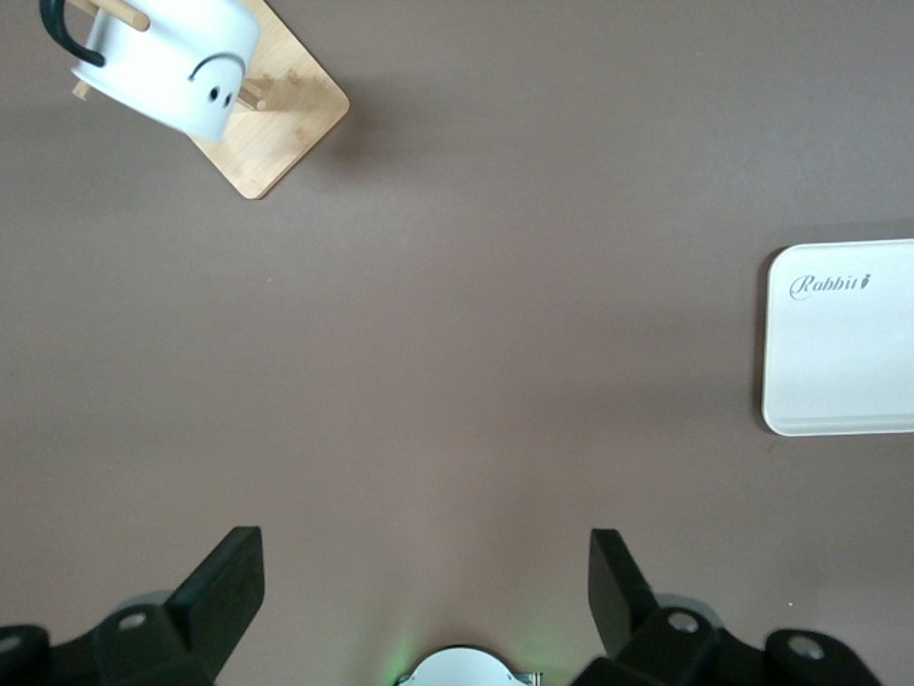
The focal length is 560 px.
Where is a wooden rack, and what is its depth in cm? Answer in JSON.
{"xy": [279, 120], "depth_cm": 60.5}
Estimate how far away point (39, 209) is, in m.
0.643
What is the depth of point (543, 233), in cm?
62.3
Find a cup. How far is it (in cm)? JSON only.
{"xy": [179, 65], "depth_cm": 33.8}
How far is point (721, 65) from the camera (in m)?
0.585
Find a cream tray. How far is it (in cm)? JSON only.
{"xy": [843, 345], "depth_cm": 62.7}
